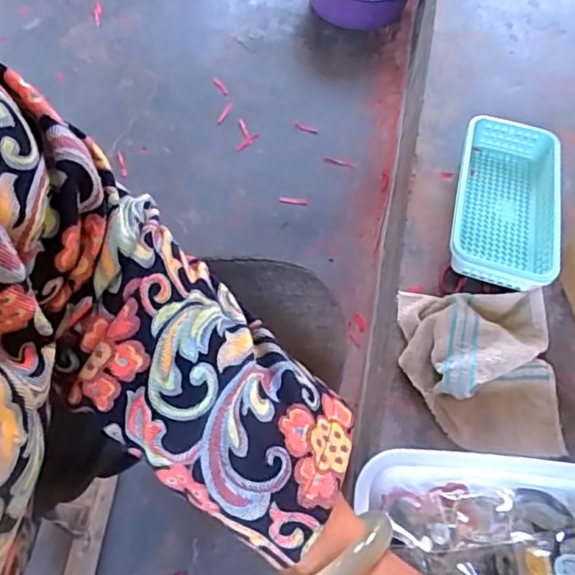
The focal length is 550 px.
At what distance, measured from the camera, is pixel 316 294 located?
39.4 centimetres

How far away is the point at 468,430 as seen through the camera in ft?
2.098

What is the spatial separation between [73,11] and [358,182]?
0.837 m

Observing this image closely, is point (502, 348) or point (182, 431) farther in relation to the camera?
point (502, 348)

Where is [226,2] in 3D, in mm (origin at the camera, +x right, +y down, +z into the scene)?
(-150, -704, 1290)

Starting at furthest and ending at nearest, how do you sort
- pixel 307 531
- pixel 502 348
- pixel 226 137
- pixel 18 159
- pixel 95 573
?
pixel 226 137, pixel 95 573, pixel 502 348, pixel 307 531, pixel 18 159

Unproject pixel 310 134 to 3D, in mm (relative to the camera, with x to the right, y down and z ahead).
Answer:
(46, -309, 1082)

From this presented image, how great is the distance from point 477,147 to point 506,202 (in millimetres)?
104

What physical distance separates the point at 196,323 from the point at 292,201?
71.5 centimetres

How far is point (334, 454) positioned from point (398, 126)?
93.4 centimetres

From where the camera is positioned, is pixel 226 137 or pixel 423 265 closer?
pixel 423 265

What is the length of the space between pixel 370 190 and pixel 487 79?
0.889ft

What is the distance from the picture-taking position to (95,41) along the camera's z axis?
1.225 metres

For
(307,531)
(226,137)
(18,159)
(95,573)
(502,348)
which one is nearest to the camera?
(18,159)

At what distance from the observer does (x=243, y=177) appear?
40.23 inches

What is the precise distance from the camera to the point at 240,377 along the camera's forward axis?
0.312 m

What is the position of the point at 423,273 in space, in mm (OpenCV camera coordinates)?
(179, -20, 738)

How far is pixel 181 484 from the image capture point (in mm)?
313

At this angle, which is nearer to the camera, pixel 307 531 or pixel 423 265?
pixel 307 531

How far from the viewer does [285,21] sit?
48.72 inches

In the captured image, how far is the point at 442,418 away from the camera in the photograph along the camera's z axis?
647 mm

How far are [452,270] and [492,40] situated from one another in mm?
489

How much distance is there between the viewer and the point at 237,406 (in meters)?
0.303
